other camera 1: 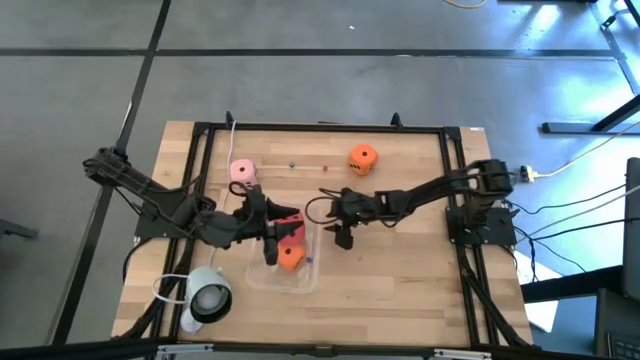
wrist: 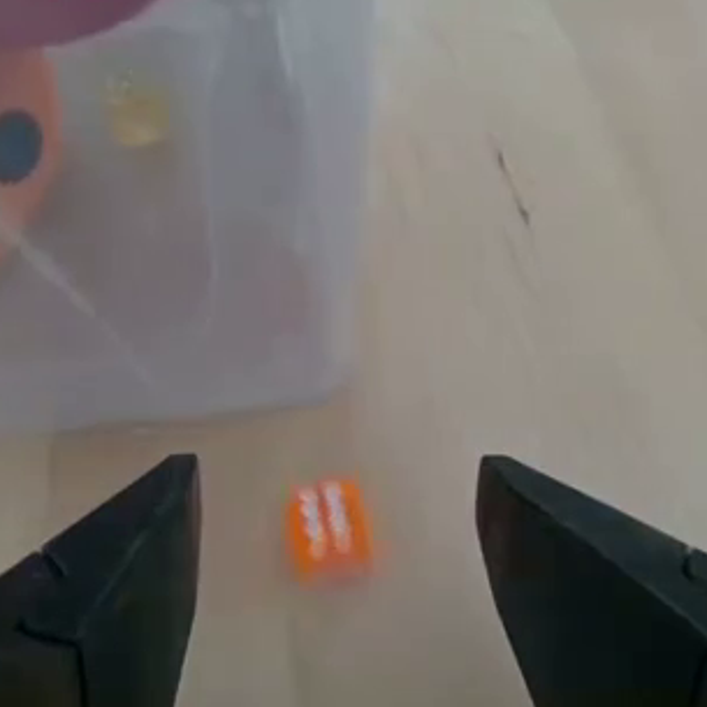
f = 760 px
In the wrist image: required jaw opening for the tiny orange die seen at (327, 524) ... 1.6cm.
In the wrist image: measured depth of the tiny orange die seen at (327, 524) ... 14.6cm.
